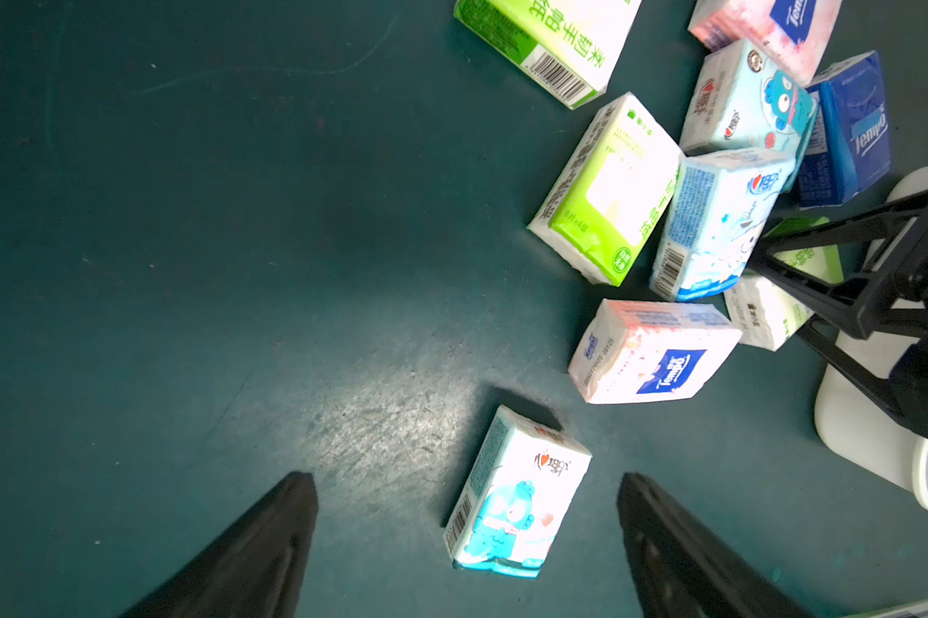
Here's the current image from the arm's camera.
Is the strip of image to the left of the green packet at (606, 202) wider than the strip to its right?

yes

Should a person facing the camera turn right to look at the green packet at (606, 202)?

no

